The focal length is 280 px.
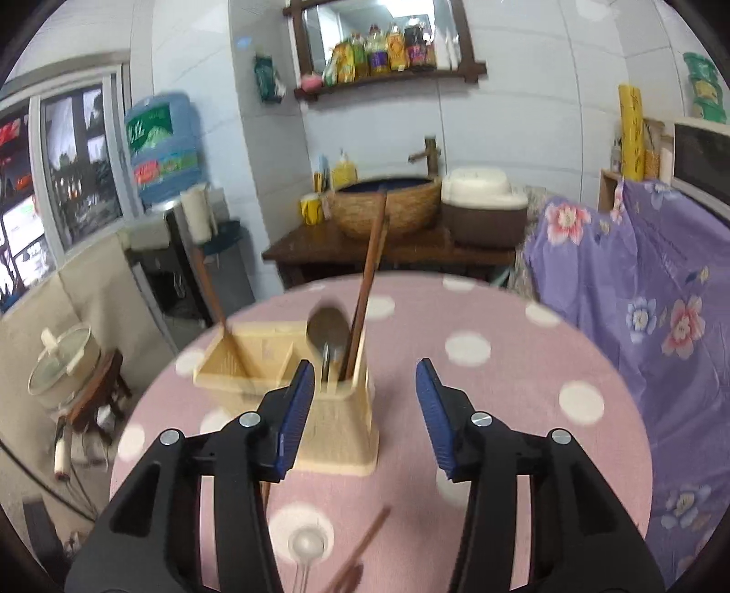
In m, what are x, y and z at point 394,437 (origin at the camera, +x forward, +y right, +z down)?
(0.296, 0.035, 0.166)

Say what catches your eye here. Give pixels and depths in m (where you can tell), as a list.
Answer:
- brown chopstick (368, 273)
- holder (337, 433): 0.211 m
- woven basin (416, 208): 0.766 m

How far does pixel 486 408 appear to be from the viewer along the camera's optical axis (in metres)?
0.305

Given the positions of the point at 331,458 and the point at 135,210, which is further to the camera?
the point at 135,210

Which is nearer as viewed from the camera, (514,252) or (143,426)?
(143,426)

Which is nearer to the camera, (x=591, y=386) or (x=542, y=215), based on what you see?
(x=591, y=386)

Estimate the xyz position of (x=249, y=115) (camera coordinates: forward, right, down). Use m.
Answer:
(0.761, -0.397, -0.617)

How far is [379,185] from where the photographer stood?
1008 mm

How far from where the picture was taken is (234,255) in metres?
0.998

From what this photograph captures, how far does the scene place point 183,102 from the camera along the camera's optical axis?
2.106 feet

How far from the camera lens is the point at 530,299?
0.658m

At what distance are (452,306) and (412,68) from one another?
86.5 cm

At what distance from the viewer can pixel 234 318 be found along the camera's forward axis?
22.35 inches

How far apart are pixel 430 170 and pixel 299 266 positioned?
601 millimetres

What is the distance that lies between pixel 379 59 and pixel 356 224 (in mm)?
666

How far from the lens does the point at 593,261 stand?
53.4 cm

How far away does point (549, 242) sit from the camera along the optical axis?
0.601 meters

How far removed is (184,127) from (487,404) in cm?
111.4
